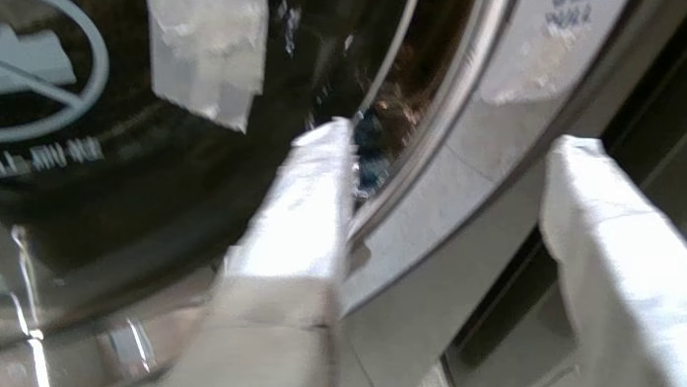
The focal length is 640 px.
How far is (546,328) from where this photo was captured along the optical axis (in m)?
0.515

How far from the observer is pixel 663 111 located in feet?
1.040

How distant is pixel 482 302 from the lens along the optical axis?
0.539 metres

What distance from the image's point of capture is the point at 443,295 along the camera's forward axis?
392mm

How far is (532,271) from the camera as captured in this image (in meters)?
0.466
